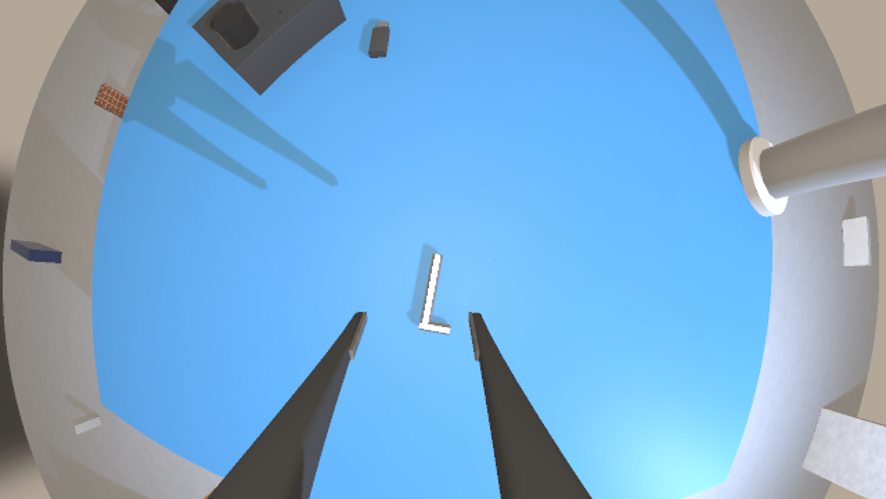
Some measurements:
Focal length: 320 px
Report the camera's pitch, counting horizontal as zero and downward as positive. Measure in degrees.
86
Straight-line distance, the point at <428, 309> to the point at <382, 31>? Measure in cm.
23.2
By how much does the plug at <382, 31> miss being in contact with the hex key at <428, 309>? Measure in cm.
17.0
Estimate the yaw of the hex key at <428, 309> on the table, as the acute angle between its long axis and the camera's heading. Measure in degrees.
7
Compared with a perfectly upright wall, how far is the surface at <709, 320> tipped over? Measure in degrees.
90
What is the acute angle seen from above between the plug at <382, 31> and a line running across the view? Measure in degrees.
88
